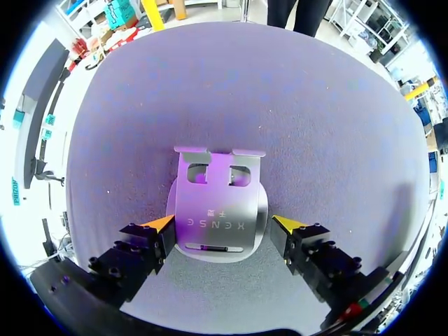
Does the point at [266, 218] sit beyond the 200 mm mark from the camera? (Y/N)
N

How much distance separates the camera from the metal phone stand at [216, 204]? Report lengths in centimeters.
approx. 9.8 cm

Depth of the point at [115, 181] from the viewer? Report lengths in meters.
approx. 0.118 m

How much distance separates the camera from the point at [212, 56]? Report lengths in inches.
approx. 5.3 in

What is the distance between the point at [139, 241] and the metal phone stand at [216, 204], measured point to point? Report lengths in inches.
approx. 2.2 in

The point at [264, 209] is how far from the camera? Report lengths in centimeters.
approx. 11.4 cm

